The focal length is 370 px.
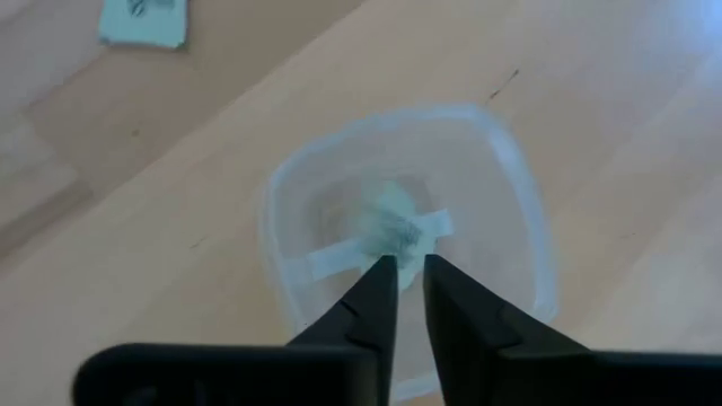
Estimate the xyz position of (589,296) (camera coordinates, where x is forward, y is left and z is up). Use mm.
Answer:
(184, -114, -46)

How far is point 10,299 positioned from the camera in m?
0.135

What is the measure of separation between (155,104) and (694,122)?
28.1 centimetres

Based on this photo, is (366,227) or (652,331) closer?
(366,227)

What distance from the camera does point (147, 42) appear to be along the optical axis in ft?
0.499

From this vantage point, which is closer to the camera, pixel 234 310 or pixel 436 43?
pixel 234 310

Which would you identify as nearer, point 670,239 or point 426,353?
point 426,353

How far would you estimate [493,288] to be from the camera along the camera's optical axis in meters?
0.172

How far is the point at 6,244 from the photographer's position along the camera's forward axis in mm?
136

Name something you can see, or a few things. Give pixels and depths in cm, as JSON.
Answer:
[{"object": "packet", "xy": [389, 220], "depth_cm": 16.3}]

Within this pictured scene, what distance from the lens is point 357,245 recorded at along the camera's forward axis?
0.159m

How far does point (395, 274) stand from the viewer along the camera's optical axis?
90mm

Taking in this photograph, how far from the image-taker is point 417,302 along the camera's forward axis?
0.163m

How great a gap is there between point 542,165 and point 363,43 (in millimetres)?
107

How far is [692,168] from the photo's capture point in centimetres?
20.3

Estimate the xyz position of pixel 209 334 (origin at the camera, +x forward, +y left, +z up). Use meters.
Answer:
(0.148, 0.063, -0.052)

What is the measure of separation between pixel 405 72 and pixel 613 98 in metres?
0.118

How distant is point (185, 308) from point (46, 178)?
74 millimetres
